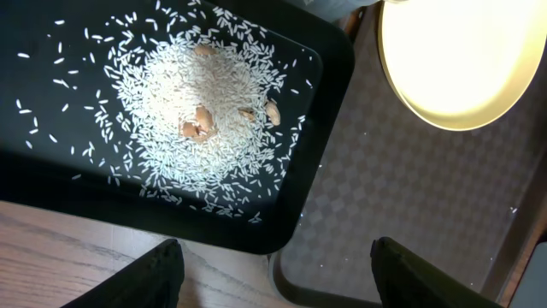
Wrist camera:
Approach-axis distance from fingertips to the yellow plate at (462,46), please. 22.5 cm
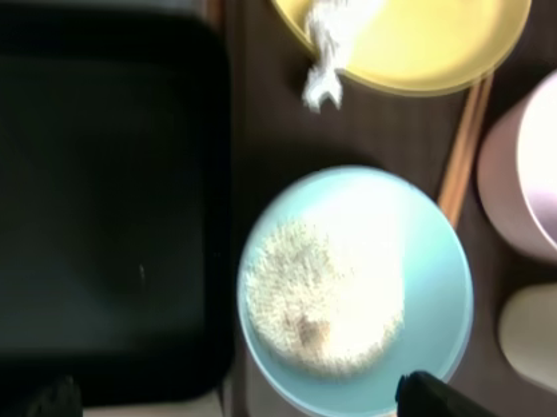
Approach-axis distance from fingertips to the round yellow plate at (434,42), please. 23.6 cm
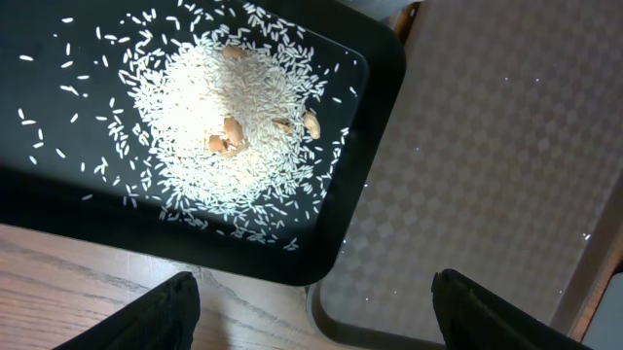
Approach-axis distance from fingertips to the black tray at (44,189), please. 11.4 cm
